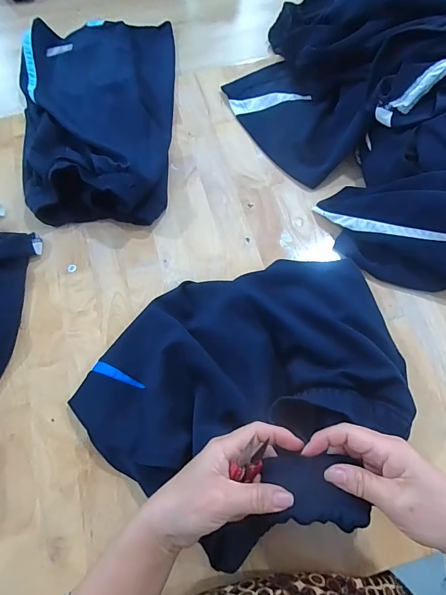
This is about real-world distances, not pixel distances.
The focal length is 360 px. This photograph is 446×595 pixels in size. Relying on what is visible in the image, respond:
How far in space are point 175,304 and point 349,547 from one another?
1.086 ft

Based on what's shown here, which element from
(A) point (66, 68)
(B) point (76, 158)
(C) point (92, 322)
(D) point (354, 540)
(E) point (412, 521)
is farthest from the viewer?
(A) point (66, 68)

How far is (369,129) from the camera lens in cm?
53.7

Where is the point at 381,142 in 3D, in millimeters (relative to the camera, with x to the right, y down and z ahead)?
(234, -228, 531)

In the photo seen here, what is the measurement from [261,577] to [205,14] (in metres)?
1.01

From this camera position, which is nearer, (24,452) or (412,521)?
(412,521)

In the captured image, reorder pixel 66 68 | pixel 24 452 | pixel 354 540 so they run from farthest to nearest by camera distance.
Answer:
pixel 66 68
pixel 24 452
pixel 354 540

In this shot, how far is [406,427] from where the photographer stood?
0.38m

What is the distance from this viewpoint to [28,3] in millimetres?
847

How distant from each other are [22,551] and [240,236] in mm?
462

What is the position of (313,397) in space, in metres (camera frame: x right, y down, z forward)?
(0.099, 0.109, 0.393)

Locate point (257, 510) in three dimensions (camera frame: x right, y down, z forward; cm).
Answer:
(2.7, 16.7, 28.3)

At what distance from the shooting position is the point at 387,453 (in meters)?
0.28

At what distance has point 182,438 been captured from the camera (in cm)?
39.2

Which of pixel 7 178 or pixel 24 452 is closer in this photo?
pixel 24 452

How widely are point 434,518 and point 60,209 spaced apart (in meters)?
0.56

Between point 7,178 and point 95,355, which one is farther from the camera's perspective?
point 7,178

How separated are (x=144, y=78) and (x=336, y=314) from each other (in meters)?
0.55

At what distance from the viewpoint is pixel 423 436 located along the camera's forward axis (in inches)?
16.38

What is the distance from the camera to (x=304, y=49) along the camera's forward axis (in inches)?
23.78

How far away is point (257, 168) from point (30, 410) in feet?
1.57

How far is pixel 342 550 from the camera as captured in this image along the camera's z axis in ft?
1.24

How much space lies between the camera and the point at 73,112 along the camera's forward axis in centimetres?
62.0
